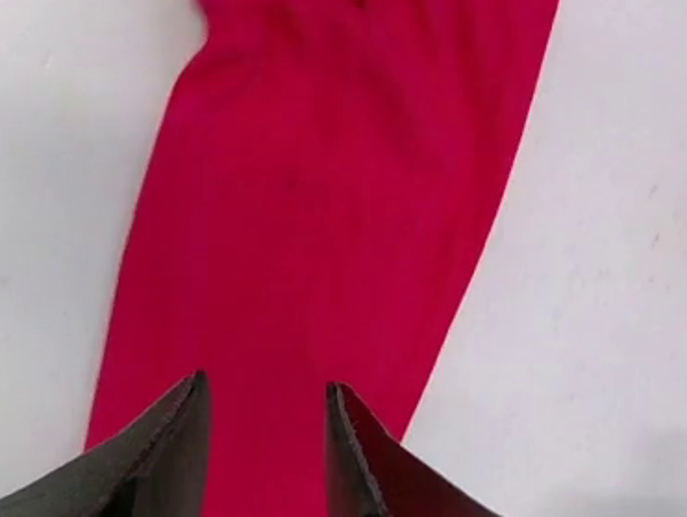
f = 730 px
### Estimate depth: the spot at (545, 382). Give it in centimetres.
50.2 centimetres

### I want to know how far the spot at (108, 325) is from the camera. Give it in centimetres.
35.0 centimetres

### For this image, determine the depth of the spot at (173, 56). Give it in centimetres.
33.3 centimetres

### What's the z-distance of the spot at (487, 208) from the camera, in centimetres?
43.2 centimetres

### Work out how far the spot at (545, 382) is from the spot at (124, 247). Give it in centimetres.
30.4 centimetres

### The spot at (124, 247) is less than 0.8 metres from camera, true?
Yep

